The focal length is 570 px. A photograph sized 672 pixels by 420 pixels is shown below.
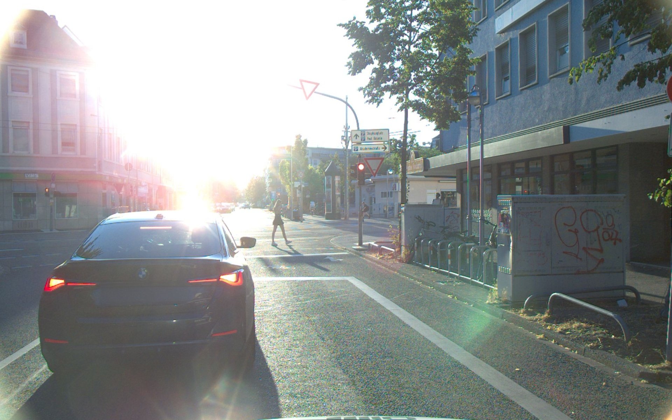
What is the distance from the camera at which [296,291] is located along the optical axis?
10.4 metres

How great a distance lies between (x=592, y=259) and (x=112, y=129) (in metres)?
43.2

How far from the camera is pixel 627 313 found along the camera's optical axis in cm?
749

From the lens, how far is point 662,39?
220 inches

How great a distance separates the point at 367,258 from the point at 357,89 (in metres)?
4.83

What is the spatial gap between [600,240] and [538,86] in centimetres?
964

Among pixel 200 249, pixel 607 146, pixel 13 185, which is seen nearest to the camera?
pixel 200 249

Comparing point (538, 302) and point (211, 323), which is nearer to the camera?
point (211, 323)

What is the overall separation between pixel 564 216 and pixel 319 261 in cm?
834

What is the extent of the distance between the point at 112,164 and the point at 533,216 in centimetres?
4230

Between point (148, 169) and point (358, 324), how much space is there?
5990 centimetres

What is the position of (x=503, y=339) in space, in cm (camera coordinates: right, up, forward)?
(193, -152, 676)

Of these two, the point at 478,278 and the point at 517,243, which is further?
the point at 478,278

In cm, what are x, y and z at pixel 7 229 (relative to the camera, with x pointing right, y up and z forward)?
(-2221, -148, 3756)

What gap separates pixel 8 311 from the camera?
8813mm

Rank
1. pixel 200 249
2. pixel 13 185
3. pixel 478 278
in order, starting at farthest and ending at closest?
pixel 13 185 → pixel 478 278 → pixel 200 249

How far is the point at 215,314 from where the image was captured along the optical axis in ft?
14.9

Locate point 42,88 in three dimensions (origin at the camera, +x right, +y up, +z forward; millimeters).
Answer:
(-20462, 7702, 38670)

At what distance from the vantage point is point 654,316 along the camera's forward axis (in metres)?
7.00

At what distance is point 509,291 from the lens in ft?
29.6

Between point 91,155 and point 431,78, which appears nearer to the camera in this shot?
point 431,78

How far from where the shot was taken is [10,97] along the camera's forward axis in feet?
123

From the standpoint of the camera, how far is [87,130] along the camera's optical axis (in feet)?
132
